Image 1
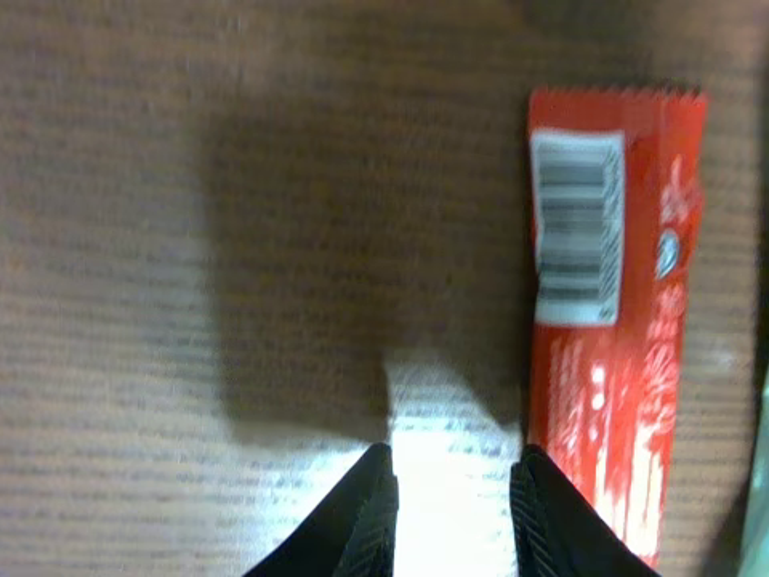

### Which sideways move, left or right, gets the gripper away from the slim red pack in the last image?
left

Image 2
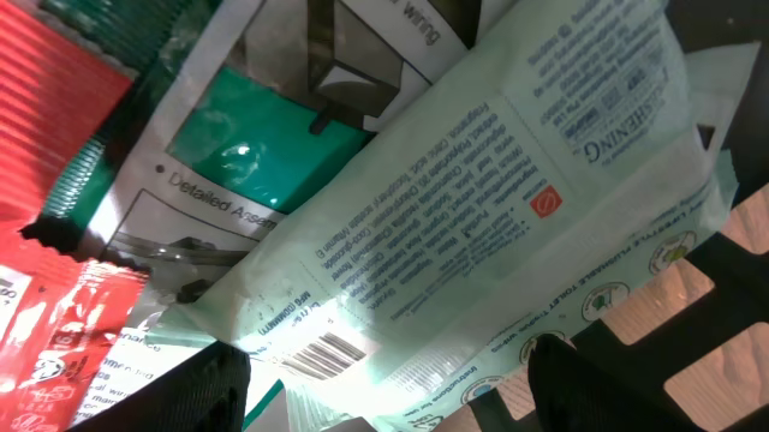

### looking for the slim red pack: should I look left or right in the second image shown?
left

